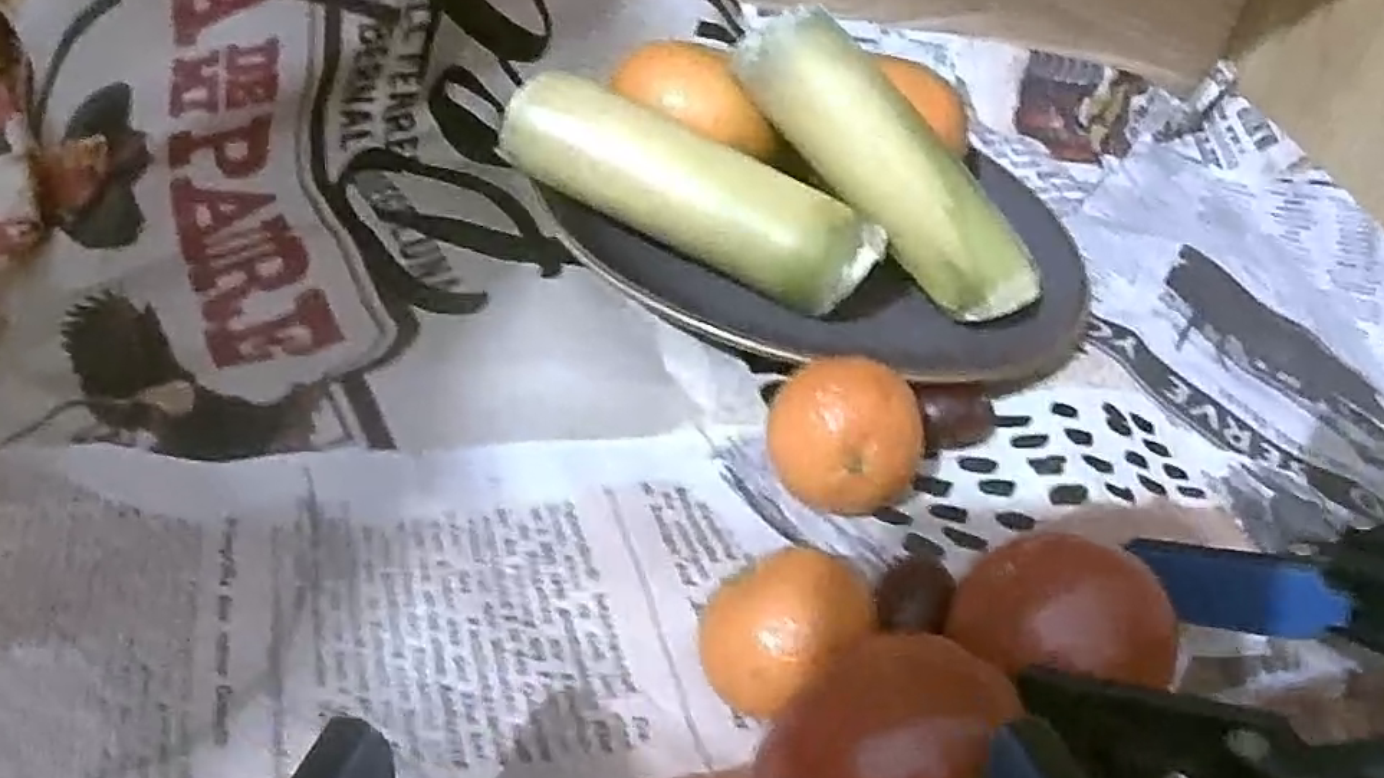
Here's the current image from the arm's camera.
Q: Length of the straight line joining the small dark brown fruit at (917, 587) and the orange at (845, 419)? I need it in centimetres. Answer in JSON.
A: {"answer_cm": 4.1}
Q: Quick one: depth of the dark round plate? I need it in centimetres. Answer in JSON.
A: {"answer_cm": 26.4}
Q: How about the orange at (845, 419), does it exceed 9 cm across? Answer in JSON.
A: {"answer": false}
